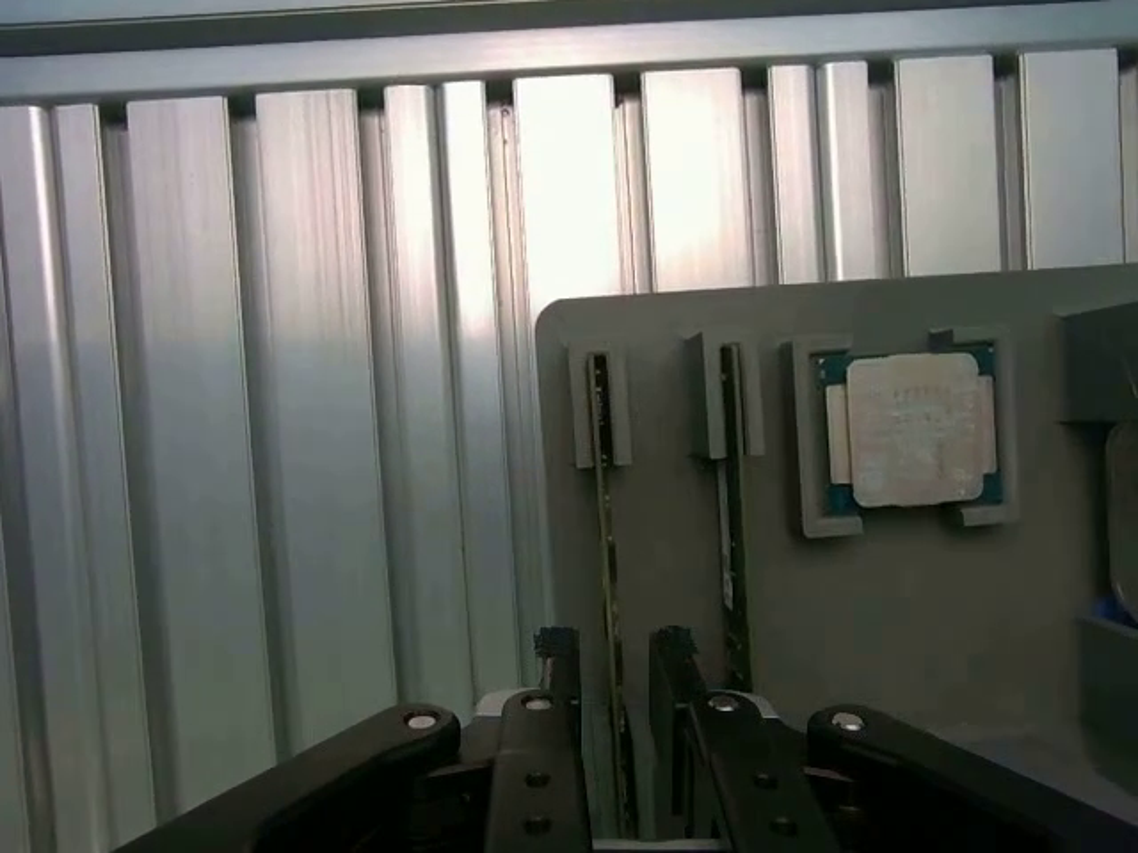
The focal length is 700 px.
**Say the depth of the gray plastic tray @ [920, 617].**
Looks like 21.4 cm.

